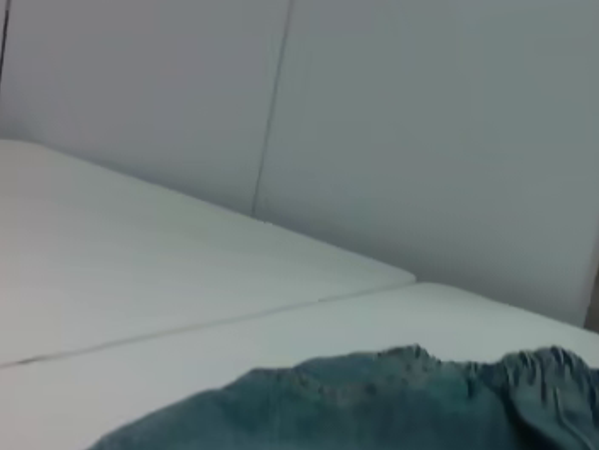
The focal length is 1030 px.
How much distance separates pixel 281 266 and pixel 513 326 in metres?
0.214

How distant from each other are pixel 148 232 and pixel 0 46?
45.3 centimetres

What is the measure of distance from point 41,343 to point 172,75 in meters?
0.609

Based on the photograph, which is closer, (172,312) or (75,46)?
(172,312)

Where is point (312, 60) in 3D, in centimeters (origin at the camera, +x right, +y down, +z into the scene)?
(1.4, -17.5, 110.5)

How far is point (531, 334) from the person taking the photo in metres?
0.862

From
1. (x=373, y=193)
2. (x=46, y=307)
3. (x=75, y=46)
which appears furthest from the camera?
(x=75, y=46)

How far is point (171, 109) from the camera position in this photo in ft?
3.955

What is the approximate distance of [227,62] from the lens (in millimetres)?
1162

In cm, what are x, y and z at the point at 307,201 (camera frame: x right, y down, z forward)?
(0.8, -2.5, 111.8)

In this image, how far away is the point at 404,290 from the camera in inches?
36.90

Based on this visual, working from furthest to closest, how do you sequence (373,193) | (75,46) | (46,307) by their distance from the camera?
(75,46)
(373,193)
(46,307)

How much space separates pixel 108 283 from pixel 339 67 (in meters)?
0.410

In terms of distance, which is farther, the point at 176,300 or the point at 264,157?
the point at 264,157

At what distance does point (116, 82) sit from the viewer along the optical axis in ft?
4.077

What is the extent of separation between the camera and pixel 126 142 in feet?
4.081

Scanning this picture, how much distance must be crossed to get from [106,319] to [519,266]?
0.447m

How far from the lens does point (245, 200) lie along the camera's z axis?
3.802 ft

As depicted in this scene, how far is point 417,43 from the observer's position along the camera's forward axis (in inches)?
40.96

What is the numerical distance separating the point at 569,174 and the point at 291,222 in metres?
0.314

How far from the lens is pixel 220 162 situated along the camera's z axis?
117.5 cm

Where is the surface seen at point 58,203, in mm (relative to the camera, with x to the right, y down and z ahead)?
(-233, -21, 1025)

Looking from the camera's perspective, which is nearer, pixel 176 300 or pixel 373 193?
pixel 176 300
